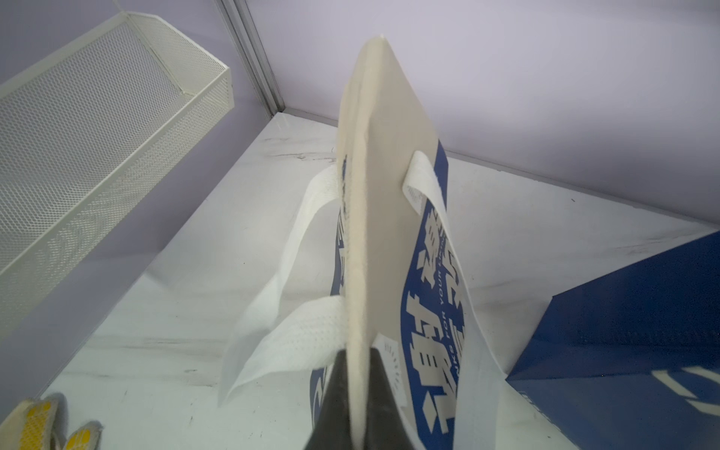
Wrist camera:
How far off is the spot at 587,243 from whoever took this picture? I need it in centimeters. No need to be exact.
32
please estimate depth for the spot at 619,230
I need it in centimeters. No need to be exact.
33
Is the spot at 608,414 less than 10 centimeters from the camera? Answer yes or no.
no
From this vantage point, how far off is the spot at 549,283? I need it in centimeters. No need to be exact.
31
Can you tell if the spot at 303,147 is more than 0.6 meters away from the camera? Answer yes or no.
no
